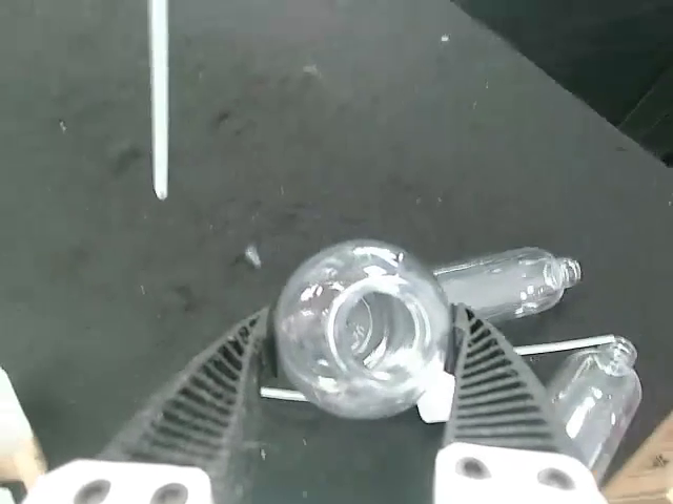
**If I'm looking through this camera, how far away is the spot at (407, 144)?**
14.4 inches.

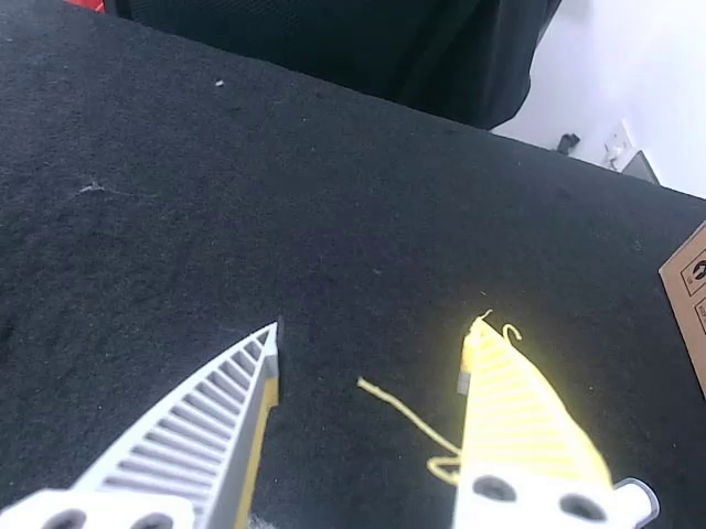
**If I'm looking through this camera, how far away is the spot at (435, 292)?**
12.0 inches.

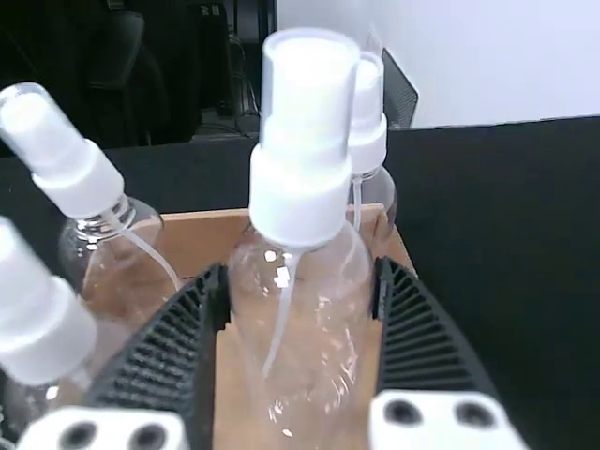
**If I'm looking through this camera, how far away is the cardboard box at (202, 231)?**
9.0 inches.

